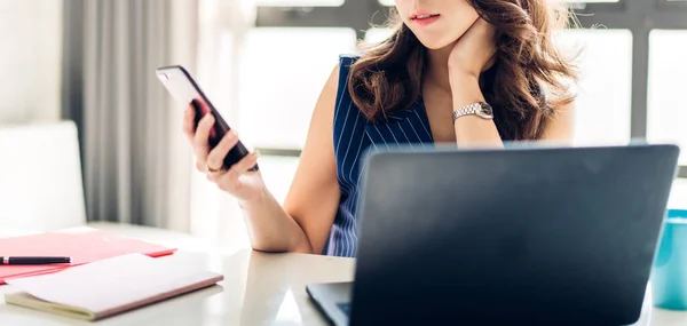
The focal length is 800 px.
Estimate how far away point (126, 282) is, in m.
0.939
